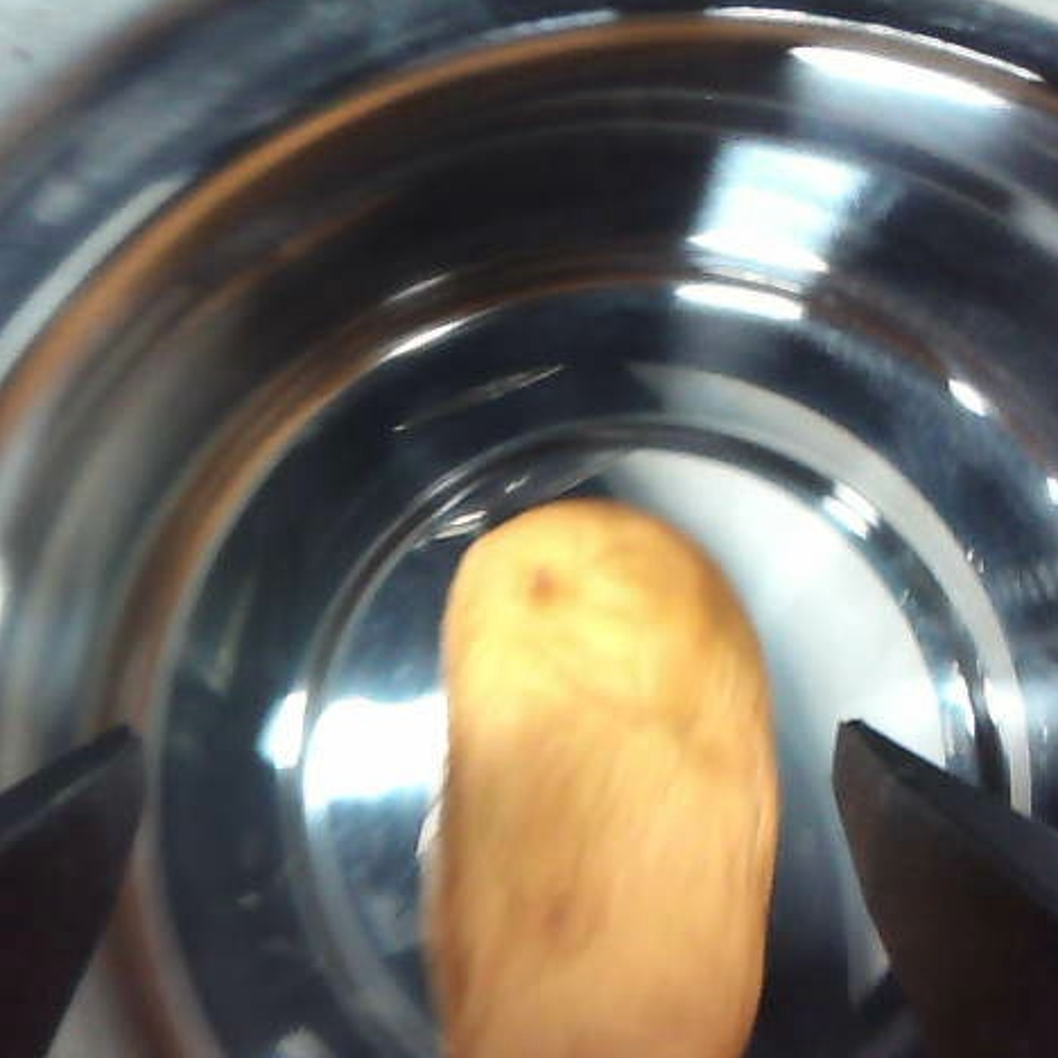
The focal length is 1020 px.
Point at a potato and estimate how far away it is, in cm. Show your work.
Pixel: (600, 871)
Edge pixels: (446, 778), (774, 778)
Size in pixels = 774 − 446 = 328 px
Real size ≈ 4.5 cm
Depth = focal length × real size ÷ size in pixels = 1020 × 4.5 ÷ 328 = 14.0 cm
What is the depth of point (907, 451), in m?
0.186
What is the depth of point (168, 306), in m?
0.136
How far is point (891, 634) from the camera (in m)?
0.202
